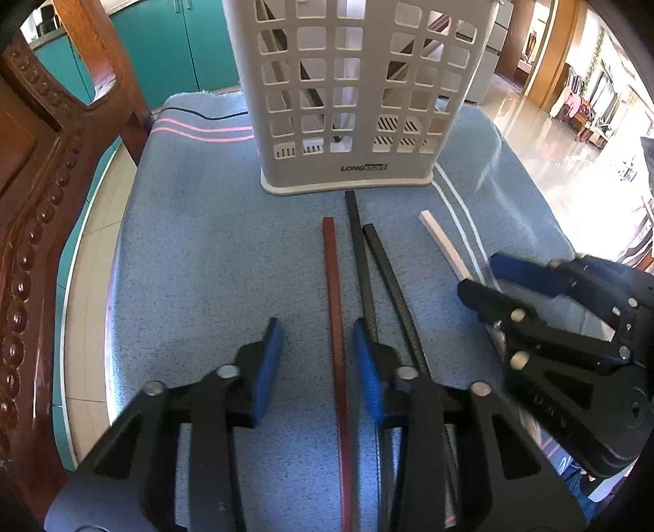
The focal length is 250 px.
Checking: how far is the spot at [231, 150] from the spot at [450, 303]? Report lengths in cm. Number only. 19.5
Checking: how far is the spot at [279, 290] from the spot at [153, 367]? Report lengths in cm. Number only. 8.0
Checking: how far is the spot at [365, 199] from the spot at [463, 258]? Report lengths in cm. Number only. 7.6
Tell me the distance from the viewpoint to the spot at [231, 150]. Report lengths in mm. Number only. 184
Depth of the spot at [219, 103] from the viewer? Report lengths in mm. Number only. 209
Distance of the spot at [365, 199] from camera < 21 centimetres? yes
